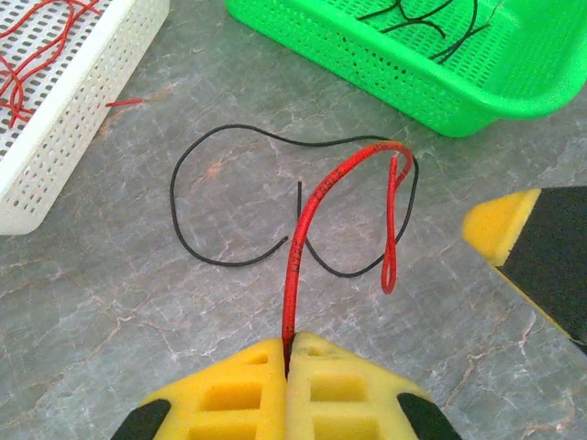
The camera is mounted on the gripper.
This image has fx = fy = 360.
How far is it from the green basket at [366, 55] over to the grey table at [119, 313]? [inches] Leave out the unit.
Answer:
11.7
What's the camera depth reading for the grey table at [119, 313]? [inches] Leave out the unit.
Answer:
11.5
Give the depth of the green basket at [366, 55] relative to the camera. [inches] Leave out the unit.
Answer:
12.1
